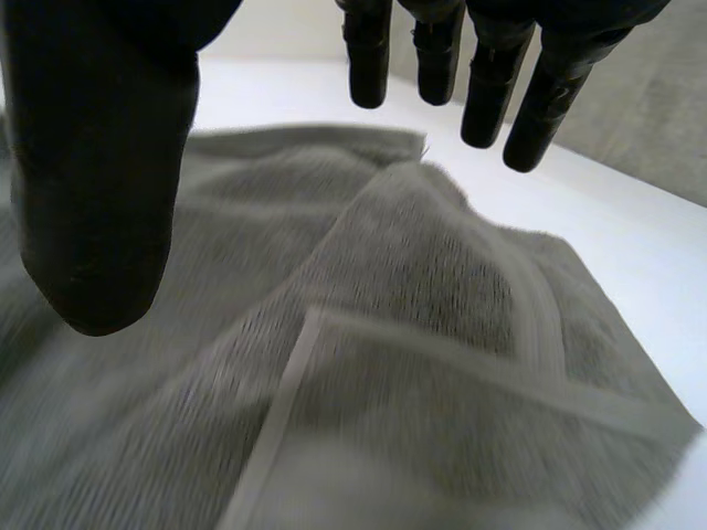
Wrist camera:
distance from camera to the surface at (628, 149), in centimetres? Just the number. 61.1
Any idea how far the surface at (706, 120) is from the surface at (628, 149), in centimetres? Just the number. 9.0
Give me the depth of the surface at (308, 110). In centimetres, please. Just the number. 62.9
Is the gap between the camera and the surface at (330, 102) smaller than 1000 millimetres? yes
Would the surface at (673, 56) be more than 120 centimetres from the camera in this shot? no
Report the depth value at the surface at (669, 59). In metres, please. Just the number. 0.550
